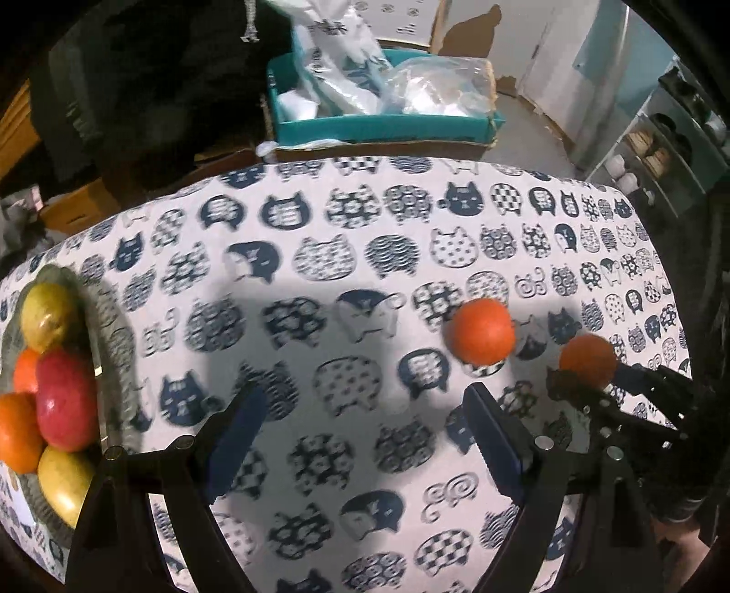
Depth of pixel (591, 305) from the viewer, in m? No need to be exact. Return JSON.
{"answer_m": 0.22}
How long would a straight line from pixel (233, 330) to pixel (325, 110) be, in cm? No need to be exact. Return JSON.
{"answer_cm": 37}
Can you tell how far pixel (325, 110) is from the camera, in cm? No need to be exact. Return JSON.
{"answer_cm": 34}
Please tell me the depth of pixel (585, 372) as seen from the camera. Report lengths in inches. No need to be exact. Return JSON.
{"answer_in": 5}
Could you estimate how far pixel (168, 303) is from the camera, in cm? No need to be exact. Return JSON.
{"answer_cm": 15}
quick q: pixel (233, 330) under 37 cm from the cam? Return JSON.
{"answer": true}
